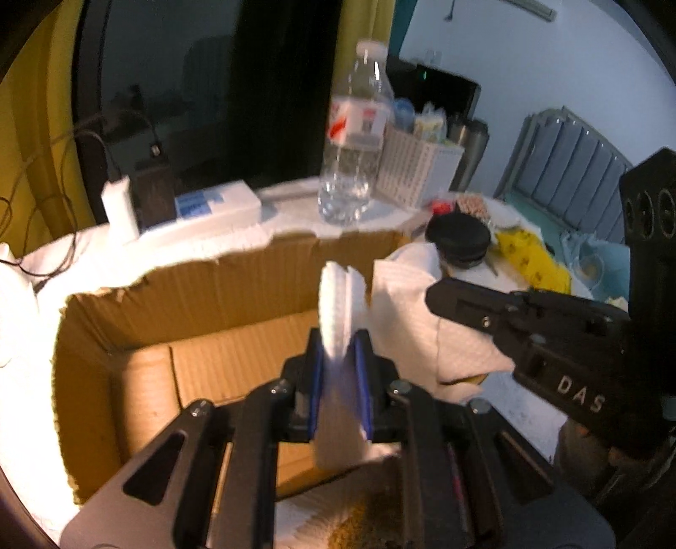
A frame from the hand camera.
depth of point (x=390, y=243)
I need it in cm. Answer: 21.0cm
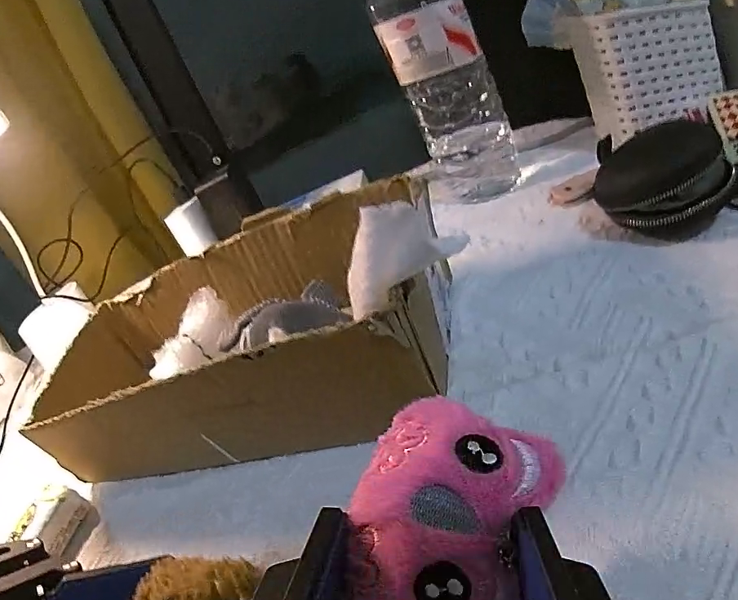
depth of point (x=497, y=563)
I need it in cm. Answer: 9.8cm
